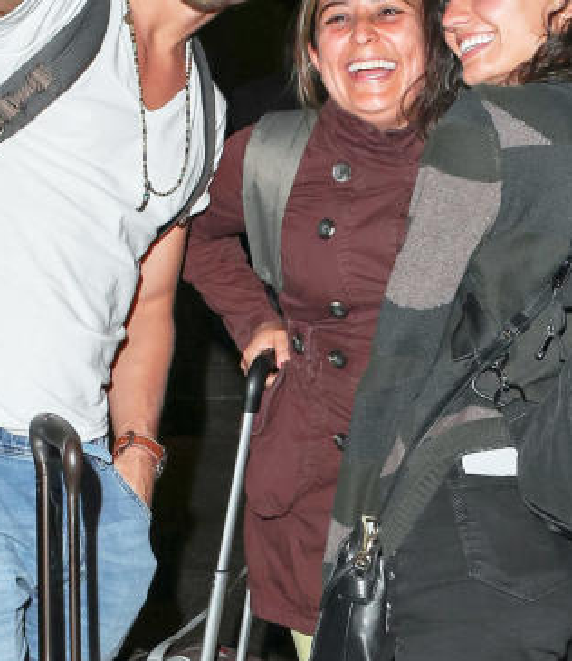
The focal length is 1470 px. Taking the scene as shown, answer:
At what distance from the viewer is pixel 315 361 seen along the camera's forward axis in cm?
284

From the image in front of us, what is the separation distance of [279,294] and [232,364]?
231 inches

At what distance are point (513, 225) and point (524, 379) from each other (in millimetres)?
219

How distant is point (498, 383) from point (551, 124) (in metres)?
0.37

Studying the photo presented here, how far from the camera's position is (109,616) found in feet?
8.64

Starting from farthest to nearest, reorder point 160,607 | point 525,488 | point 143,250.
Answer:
point 160,607 > point 143,250 > point 525,488

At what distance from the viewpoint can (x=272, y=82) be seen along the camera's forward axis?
4.38m

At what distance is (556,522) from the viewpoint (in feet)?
6.55

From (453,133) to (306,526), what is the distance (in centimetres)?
97

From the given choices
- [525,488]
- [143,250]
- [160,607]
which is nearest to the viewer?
[525,488]

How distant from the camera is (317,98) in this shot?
119 inches

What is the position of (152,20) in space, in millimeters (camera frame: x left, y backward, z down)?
(235, -2608, -544)

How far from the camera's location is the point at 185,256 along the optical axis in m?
3.20

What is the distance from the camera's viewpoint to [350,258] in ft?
9.11

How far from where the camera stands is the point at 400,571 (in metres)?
2.12

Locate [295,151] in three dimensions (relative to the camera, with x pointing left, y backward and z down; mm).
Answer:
(-20, -2941, -356)

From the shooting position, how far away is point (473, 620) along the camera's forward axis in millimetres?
2054

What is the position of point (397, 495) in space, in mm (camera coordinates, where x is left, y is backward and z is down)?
(-162, -2135, 241)

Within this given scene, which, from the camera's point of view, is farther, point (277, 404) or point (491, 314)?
point (277, 404)

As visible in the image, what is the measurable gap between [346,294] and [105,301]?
0.51 metres

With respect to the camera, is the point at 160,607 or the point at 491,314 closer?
the point at 491,314

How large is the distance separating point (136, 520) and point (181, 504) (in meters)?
4.37
